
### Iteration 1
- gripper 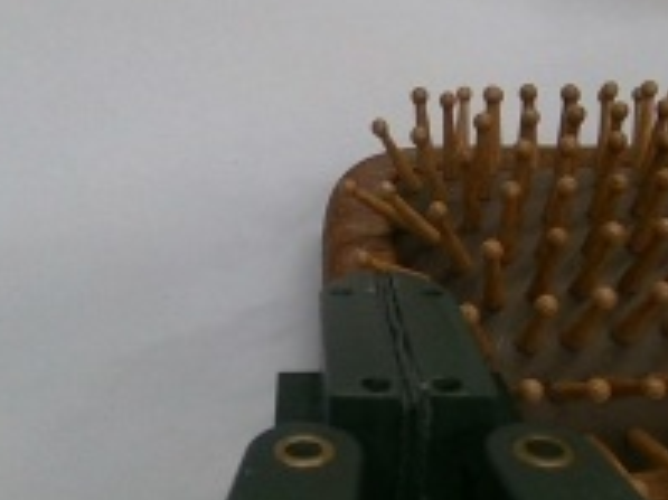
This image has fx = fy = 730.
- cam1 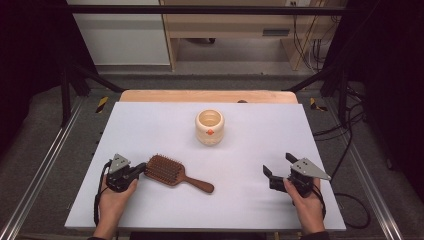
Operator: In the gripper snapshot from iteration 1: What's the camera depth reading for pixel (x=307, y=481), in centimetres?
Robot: Around 6.5 centimeters

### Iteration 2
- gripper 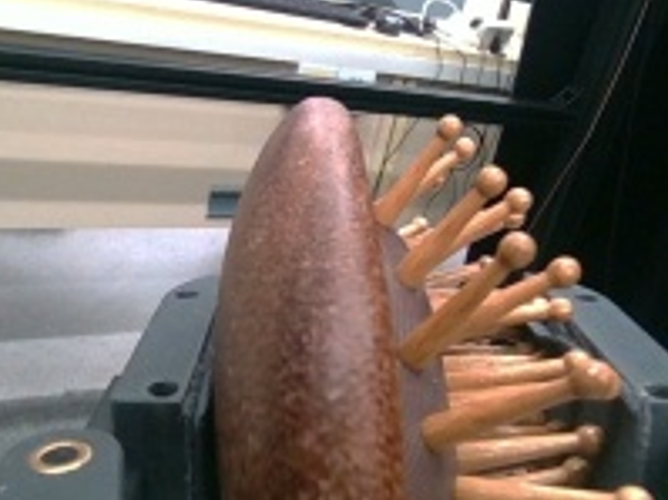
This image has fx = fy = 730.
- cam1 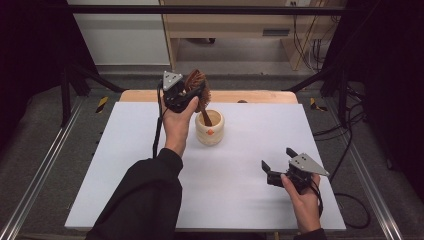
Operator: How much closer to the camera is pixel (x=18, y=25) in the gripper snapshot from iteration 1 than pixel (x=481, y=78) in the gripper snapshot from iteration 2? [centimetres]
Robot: 137.9 centimeters
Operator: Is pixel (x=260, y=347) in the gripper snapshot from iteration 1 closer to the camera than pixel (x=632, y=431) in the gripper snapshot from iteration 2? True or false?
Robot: False

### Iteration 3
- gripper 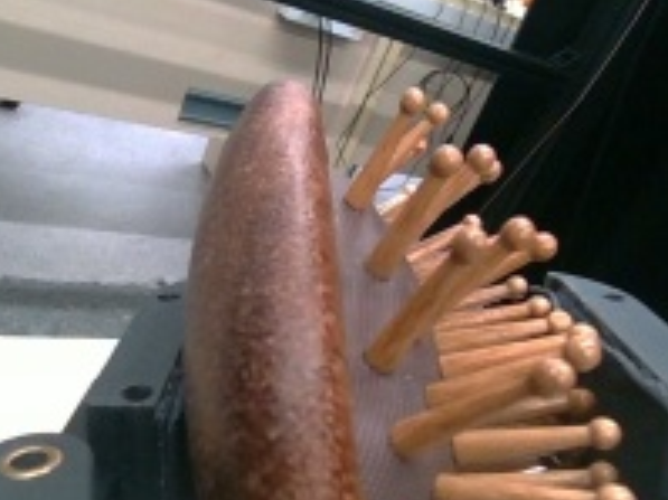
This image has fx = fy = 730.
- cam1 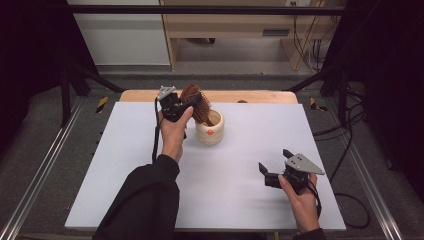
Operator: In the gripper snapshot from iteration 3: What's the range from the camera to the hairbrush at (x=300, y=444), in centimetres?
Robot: Around 6.4 centimeters
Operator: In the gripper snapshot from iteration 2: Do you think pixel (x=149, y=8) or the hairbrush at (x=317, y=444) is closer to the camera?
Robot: The hairbrush at (x=317, y=444)
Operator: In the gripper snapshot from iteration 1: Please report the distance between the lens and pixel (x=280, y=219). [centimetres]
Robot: Around 16.1 centimeters
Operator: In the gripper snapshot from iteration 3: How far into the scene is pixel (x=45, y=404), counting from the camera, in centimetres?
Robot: Around 32.6 centimeters
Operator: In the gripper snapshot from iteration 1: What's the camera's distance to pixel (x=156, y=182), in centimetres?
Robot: Around 16.6 centimeters
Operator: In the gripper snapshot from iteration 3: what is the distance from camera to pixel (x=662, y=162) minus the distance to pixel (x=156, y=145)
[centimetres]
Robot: Around -69.3 centimeters
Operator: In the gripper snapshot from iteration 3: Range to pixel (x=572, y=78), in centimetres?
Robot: Around 131.1 centimeters
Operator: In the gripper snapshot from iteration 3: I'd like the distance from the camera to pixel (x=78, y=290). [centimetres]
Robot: Around 141.7 centimeters
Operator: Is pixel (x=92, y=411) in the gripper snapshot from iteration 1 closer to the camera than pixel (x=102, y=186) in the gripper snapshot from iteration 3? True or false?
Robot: True
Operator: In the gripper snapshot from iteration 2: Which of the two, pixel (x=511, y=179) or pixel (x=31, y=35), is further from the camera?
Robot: Pixel (x=511, y=179)
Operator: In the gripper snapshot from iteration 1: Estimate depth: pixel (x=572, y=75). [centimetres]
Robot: Around 20.7 centimeters
